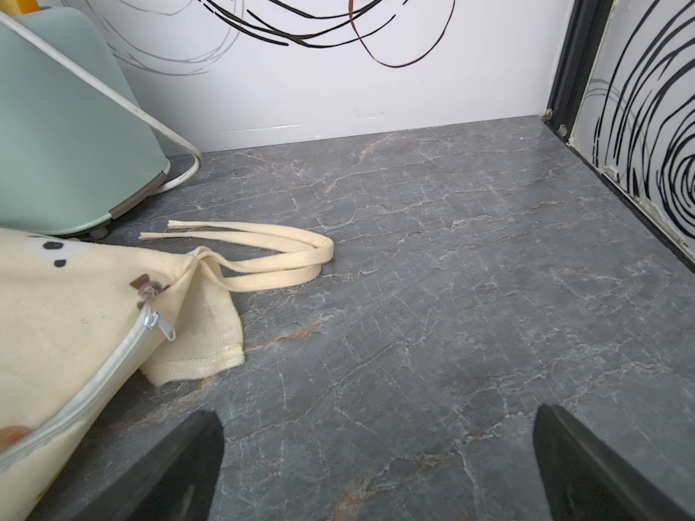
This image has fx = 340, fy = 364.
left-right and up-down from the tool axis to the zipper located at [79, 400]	left 5.6 inches, down 1.9 inches
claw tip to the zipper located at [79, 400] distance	6.2 inches
